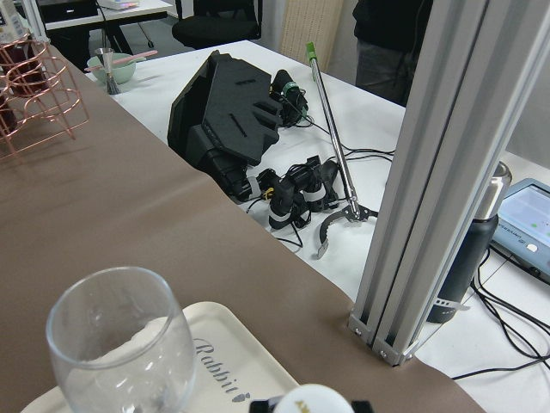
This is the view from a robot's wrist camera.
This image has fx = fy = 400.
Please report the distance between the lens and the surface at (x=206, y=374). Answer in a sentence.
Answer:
The surface at (x=206, y=374) lies at roughly 15.2 inches from the camera.
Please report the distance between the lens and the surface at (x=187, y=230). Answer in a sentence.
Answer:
The surface at (x=187, y=230) lies at roughly 21.5 inches from the camera.
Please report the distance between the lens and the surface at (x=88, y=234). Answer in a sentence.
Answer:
The surface at (x=88, y=234) lies at roughly 21.0 inches from the camera.
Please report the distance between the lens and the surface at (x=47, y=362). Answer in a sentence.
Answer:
The surface at (x=47, y=362) lies at roughly 15.5 inches from the camera.
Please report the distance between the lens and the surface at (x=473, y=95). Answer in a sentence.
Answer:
The surface at (x=473, y=95) lies at roughly 9.3 inches from the camera.
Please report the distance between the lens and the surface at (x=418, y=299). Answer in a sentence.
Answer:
The surface at (x=418, y=299) lies at roughly 13.3 inches from the camera.
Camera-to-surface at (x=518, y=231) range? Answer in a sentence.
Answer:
Measured from the camera, the surface at (x=518, y=231) is 26.6 inches away.
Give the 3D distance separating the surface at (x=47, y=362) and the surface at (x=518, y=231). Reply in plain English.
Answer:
Straight-line distance, the surface at (x=47, y=362) to the surface at (x=518, y=231): 27.8 inches.
